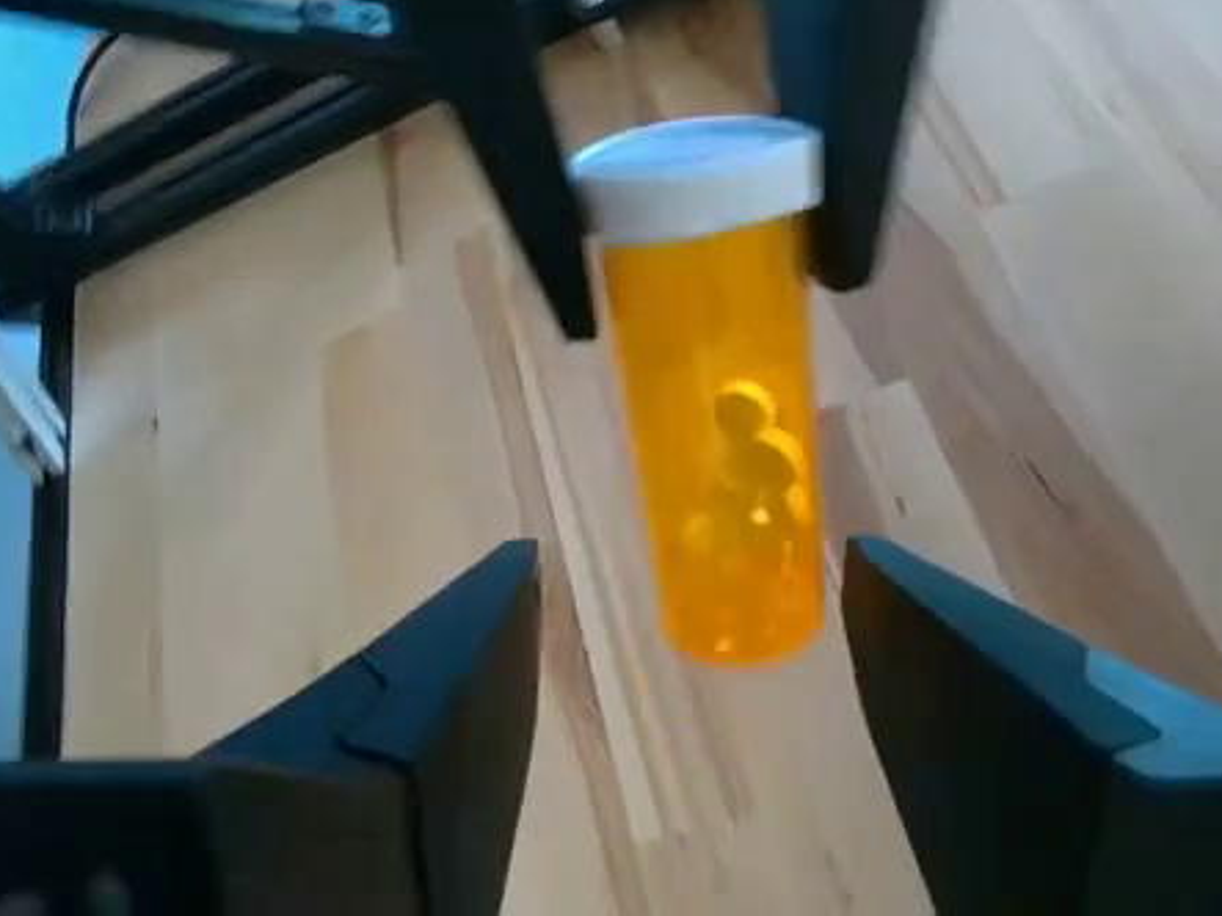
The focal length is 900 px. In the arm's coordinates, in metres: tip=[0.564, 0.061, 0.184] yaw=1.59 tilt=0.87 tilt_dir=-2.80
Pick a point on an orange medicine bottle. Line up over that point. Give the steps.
Orange medicine bottle: at (699, 186)
Where the gripper would land: (876, 738)
Error right in the picture ≈ 0.011 m (measured parallel to the ground, though from here the point appears left of the landing spot)
Error up in the picture ≈ 0.027 m
Picture right, in the arm's axes = (cos(yaw), sin(yaw)) = (cos(1.59), sin(1.59)) = (-0.019, 1.000)
Picture up, in the arm's axes = (-sin(yaw), cos(yaw)) = (-1.000, -0.019)
Move = error right * picture right + error up * picture up = 0.011 * (-0.019, 1.000) + 0.027 * (-1.000, -0.019) = (-0.027, 0.010) m
New position = tip + move = (0.564, 0.061) + (-0.027, 0.010) = (0.537, 0.071) m
Distance to move = sqrt((-0.027)^2 + 0.010^2) = 0.029 m
Already lined up (within 0.02 m)? 0.029 >= 0.02, so no
